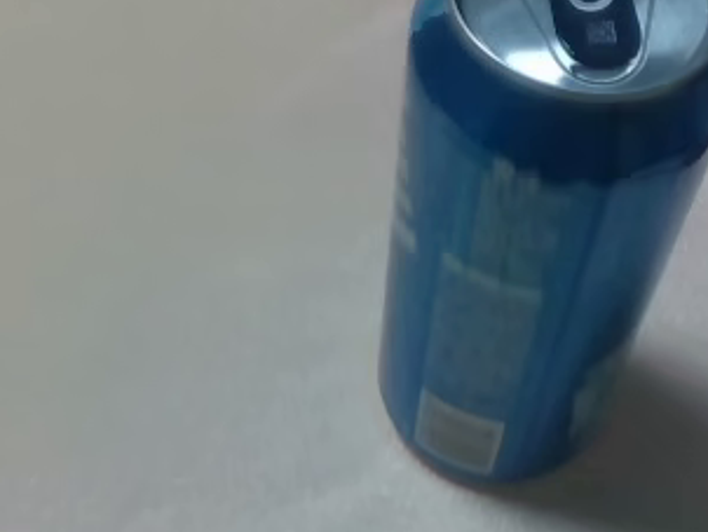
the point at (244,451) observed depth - 395 mm
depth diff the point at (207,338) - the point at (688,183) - 132 mm
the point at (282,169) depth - 450 mm
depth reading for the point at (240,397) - 405 mm
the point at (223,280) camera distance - 426 mm
